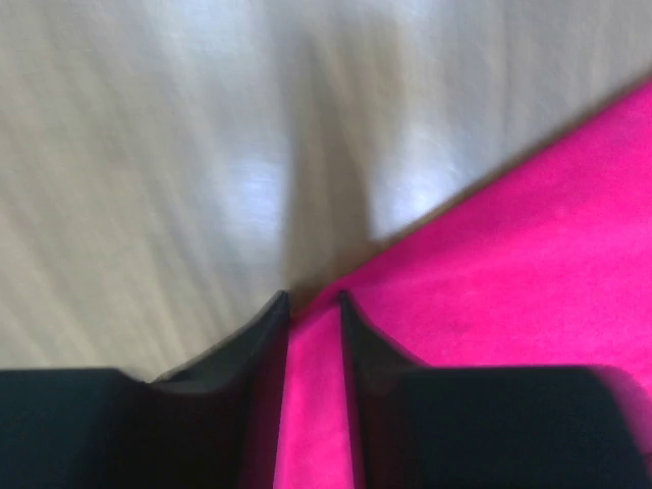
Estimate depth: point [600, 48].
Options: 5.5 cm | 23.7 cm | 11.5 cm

11.5 cm

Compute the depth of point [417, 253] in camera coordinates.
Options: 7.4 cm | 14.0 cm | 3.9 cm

14.0 cm

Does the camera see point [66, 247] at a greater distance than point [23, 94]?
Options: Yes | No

Yes

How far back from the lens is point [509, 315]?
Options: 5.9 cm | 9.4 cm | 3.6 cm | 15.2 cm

15.2 cm

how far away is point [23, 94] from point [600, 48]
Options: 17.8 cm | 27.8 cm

17.8 cm

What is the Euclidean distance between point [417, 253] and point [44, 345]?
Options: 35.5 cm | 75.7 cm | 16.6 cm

16.6 cm

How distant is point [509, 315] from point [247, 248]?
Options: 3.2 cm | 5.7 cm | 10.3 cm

10.3 cm

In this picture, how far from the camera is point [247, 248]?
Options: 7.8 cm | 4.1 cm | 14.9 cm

14.9 cm

